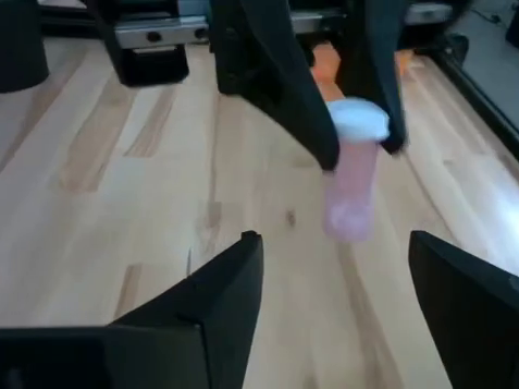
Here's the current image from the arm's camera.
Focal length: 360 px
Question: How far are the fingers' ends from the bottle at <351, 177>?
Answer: About 1.8 inches

